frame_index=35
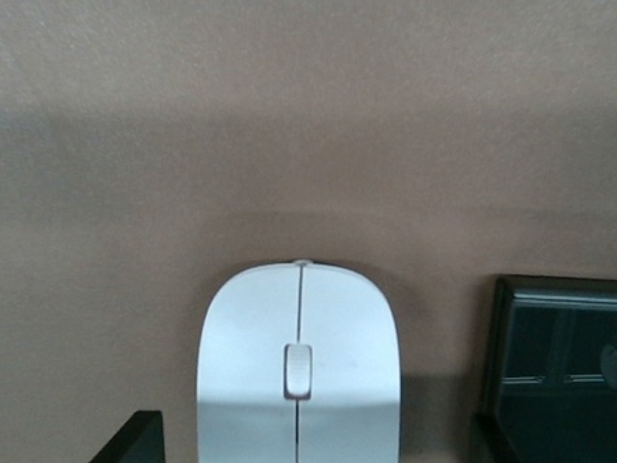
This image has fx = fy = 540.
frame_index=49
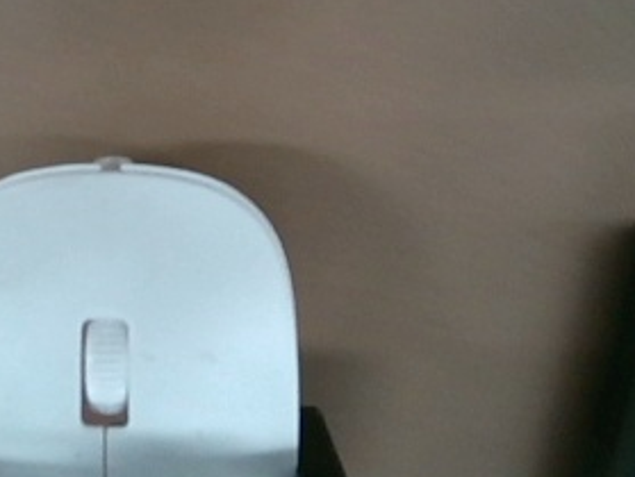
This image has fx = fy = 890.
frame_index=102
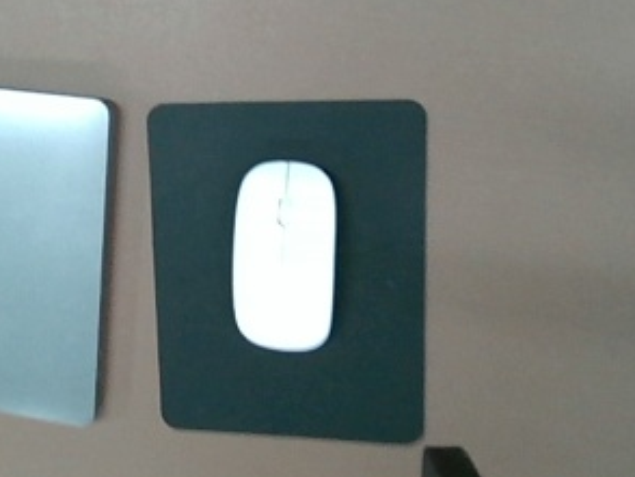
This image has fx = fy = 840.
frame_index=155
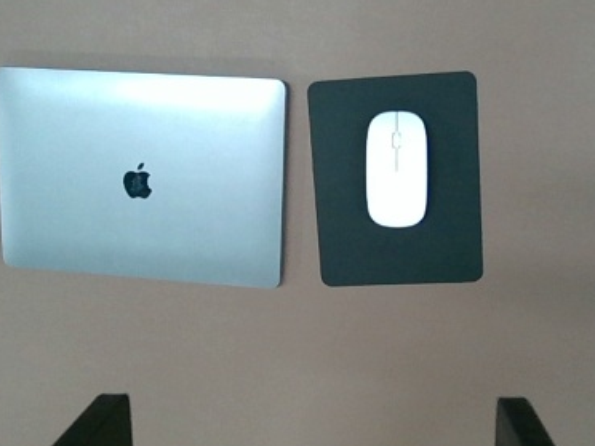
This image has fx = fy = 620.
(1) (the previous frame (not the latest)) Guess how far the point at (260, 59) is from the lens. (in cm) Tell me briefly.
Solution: That's 48.0 cm.
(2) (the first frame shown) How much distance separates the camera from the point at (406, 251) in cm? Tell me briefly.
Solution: I'd estimate 15.3 cm.
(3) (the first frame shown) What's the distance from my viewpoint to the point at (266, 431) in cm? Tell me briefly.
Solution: The camera is 14.2 cm from the point at (266, 431).
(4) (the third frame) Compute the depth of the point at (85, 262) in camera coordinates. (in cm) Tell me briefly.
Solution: 50.6 cm.
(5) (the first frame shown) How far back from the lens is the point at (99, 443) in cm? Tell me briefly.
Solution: Somewhere near 17.7 cm.
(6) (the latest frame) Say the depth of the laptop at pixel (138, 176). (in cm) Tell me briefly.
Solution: Approximately 64.8 cm.
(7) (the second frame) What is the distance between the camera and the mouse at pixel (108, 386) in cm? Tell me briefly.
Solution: The mouse at pixel (108, 386) sits about 12.9 cm away.
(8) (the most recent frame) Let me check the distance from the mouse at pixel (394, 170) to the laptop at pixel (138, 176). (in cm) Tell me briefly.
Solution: They're about 26.1 cm apart.
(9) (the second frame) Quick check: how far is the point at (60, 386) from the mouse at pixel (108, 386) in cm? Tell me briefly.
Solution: They're about 0.7 cm apart.
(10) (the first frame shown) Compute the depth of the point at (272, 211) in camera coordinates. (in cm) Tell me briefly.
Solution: I'd estimate 15.4 cm.
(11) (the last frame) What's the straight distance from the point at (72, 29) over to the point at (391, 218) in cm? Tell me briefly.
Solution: Around 37.4 cm, point to point.
